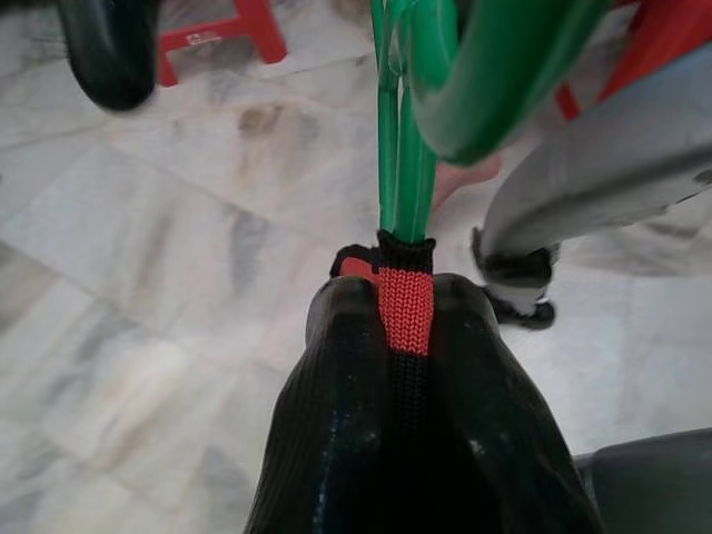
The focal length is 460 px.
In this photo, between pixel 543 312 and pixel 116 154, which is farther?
pixel 116 154

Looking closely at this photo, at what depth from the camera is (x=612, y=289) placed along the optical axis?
848 mm

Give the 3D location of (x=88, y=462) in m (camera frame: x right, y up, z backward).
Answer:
(-0.527, -0.381, -0.858)

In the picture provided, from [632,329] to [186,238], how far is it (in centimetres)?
90.5

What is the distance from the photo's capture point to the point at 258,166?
1.003 metres

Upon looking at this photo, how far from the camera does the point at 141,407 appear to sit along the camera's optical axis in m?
0.874

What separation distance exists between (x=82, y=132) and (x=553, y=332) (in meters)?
1.147

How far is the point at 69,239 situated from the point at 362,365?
3.729 ft

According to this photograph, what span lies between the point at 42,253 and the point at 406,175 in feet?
3.807

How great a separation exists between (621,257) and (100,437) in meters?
1.073

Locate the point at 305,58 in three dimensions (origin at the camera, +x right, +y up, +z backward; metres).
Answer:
(-0.137, 0.506, -1.095)

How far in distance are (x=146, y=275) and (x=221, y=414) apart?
1.115 feet

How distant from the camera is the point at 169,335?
90.8cm

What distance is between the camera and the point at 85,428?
87.6 centimetres

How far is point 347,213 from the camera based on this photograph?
0.947m

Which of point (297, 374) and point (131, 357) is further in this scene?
point (131, 357)

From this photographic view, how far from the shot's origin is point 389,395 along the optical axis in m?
0.061

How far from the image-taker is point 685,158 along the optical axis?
0.899 feet

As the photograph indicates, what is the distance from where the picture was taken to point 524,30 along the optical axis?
5.4 centimetres

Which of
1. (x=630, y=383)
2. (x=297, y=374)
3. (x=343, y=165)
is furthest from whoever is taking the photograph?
(x=343, y=165)

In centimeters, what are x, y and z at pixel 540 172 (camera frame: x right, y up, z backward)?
(15.0, 7.7, -37.5)

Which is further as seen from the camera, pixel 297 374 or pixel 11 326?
pixel 11 326

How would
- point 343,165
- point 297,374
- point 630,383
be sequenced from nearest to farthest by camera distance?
point 297,374
point 630,383
point 343,165
